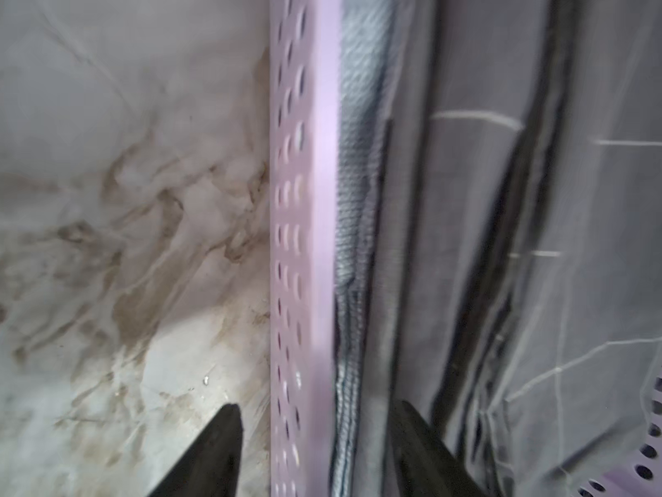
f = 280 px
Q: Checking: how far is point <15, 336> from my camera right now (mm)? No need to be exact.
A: About 99mm.
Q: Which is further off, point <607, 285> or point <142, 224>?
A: Point <607, 285> is further away.
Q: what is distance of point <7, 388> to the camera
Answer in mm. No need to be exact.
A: Close to 99mm.
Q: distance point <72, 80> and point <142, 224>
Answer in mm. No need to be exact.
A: 53mm or so.
